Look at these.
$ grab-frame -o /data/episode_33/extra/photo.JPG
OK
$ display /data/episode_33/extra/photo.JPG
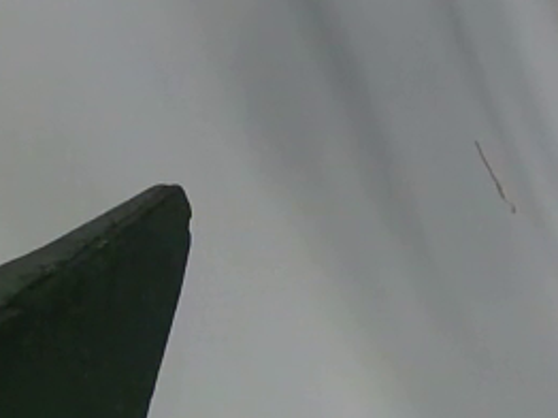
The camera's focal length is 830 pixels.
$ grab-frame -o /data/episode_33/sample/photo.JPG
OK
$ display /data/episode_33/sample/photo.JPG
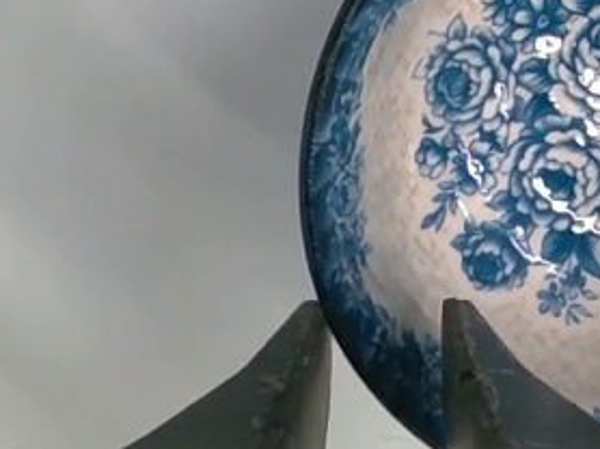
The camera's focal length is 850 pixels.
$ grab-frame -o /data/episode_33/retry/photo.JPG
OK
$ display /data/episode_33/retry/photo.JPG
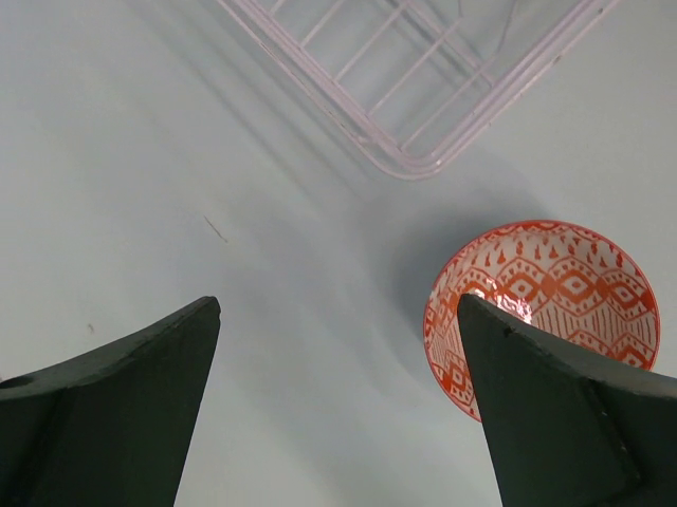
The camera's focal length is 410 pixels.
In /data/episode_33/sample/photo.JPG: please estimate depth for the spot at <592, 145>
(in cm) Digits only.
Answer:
14.9
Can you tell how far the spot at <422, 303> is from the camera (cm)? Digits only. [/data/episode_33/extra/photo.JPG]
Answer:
25.3
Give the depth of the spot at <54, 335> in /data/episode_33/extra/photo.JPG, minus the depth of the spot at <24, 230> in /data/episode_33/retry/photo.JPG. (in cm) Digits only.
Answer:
-23.0
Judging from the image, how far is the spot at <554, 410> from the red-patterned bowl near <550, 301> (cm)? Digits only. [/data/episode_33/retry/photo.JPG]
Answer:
18.0
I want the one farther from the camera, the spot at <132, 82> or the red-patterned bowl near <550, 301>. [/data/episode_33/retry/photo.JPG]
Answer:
spot at <132, 82>
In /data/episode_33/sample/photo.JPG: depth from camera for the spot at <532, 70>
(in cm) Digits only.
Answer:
14.6
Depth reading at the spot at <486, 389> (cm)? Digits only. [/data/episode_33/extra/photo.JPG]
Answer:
25.2
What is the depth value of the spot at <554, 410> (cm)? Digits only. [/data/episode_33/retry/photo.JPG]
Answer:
8.2
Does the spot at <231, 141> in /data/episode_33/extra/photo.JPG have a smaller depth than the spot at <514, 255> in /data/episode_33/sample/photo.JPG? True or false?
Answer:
False
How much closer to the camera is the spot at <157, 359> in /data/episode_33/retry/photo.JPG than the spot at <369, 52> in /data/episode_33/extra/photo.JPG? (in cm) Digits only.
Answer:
13.7
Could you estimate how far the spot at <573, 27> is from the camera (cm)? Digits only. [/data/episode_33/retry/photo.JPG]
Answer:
24.8
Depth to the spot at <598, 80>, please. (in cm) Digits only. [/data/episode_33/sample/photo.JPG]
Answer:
14.6
